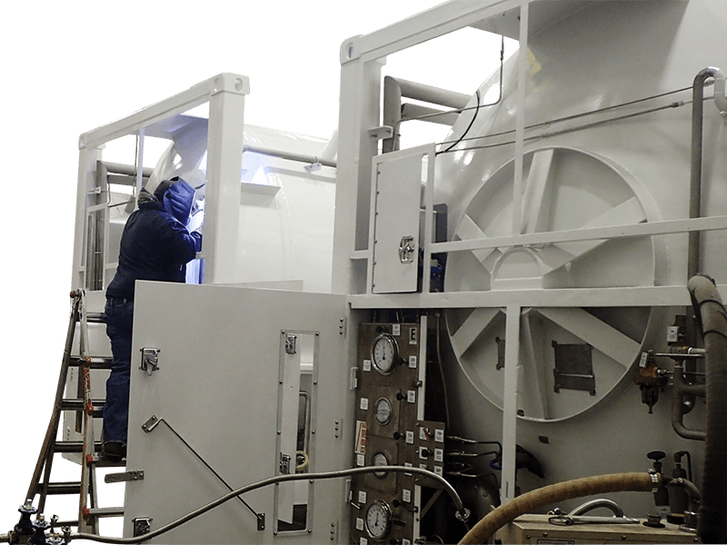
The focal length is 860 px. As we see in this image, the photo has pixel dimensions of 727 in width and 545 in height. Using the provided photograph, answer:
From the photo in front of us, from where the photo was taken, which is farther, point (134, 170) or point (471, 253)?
point (134, 170)

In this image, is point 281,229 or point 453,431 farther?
point 281,229

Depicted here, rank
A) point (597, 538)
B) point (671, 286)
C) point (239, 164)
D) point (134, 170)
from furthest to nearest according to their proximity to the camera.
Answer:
1. point (134, 170)
2. point (239, 164)
3. point (671, 286)
4. point (597, 538)

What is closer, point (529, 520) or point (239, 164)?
point (529, 520)

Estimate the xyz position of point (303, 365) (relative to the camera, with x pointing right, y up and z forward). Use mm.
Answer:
(-530, -829, 7688)

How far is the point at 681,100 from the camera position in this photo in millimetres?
4927

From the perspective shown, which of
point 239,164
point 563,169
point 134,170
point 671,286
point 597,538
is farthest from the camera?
point 134,170

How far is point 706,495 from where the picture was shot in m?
2.88

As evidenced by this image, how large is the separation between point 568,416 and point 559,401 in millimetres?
127

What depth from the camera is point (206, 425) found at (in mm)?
5746

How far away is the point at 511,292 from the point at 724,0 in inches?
83.2

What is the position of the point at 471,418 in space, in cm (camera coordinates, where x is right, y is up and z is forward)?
(74, -100, 594)

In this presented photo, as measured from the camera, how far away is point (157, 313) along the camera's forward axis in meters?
5.61

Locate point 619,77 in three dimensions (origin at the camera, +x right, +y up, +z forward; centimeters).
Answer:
(155, 118, 527)

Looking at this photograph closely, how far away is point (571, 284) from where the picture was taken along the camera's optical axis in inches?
206

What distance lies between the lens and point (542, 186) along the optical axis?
542 centimetres

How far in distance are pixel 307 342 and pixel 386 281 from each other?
1976mm

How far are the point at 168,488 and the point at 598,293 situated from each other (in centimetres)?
295

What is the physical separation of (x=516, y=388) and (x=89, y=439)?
121 inches

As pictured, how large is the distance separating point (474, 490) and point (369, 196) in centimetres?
238

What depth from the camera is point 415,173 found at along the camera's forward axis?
607 centimetres

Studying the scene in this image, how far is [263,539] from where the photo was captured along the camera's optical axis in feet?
19.5

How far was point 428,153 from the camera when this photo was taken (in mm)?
5980
